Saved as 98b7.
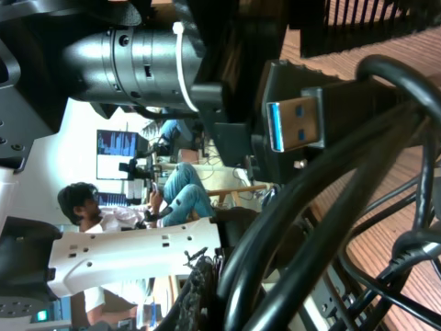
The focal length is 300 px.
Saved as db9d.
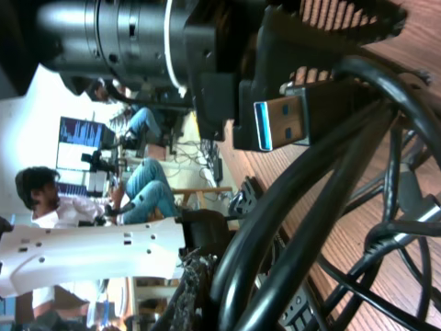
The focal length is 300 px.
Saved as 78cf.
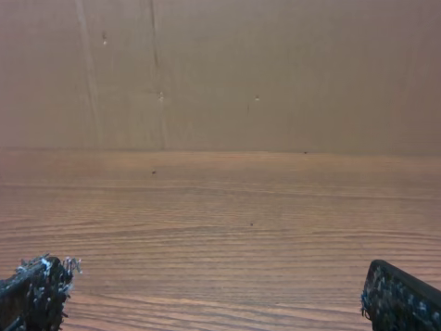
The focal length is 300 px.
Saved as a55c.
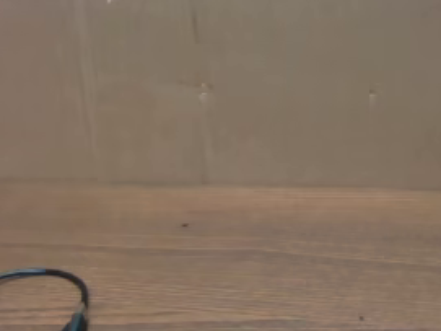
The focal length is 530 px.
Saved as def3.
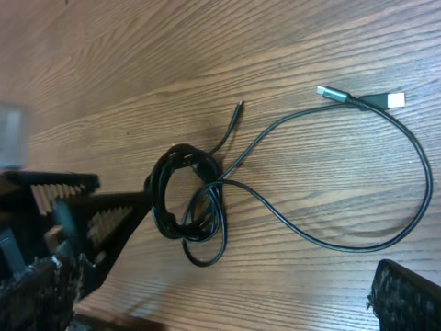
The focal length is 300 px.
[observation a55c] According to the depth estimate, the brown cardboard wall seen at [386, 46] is 55.8cm from the camera.
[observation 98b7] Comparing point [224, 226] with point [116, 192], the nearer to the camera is point [224, 226].
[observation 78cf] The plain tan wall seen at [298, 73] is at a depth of 56.1cm.
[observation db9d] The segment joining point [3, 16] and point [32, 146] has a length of 368.7cm.
